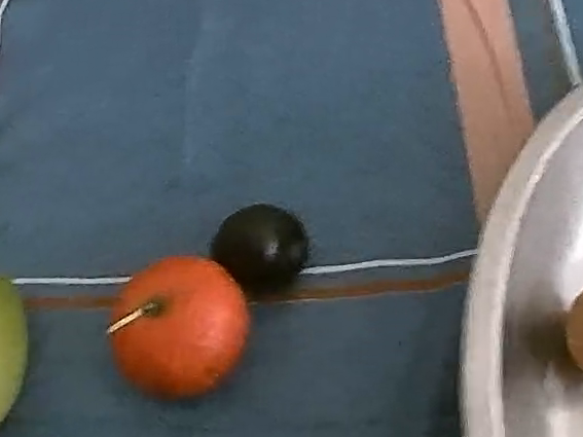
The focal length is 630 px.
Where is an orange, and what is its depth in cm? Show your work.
Location: (179, 322)
Edge pixels: (126, 378), (230, 275)
Size in pixels = √((230 − 126)² + (378 − 275)²) = 146 px
Real size ≈ 3.8 cm
Depth = focal length × real size ÷ size in pixels = 630 × 3.8 ÷ 146 = 16.4 cm
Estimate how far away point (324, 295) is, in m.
0.180
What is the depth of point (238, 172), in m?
0.200
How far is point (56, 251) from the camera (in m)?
0.199
